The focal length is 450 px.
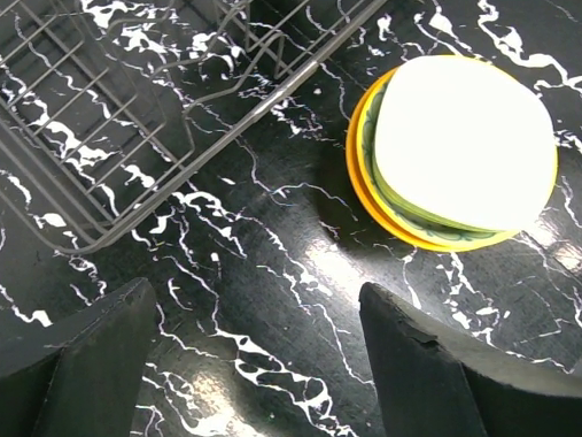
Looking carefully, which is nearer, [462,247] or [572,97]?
[462,247]

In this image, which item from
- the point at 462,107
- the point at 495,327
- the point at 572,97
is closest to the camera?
the point at 462,107

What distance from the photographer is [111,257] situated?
12.91 inches

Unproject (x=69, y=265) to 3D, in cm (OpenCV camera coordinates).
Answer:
(-16.6, 3.5, 32.4)

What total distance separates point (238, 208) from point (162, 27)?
6.42 inches

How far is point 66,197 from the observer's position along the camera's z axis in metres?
0.333

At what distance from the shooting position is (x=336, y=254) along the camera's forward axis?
34.4 centimetres

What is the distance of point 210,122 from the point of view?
35.3cm

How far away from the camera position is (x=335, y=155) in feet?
1.172

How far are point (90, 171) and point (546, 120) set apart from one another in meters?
0.313

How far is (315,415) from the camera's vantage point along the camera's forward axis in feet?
1.055

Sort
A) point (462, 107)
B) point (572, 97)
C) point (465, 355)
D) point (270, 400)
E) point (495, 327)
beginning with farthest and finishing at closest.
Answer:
point (572, 97) > point (495, 327) > point (270, 400) > point (462, 107) > point (465, 355)

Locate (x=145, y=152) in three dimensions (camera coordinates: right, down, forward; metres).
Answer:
(-0.114, -0.051, 0.344)

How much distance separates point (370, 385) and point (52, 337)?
11.06 inches

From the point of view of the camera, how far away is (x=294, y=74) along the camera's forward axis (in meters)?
0.364

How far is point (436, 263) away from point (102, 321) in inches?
11.56

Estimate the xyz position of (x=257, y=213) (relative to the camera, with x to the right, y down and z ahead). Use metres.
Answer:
(-0.026, -0.004, 0.344)

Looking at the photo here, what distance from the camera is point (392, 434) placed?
0.385ft

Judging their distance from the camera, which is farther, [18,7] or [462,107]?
[18,7]

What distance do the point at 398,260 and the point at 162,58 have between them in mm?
247

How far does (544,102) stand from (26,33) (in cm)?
42.6

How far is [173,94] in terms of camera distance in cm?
35.4

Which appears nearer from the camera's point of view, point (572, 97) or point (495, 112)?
point (495, 112)
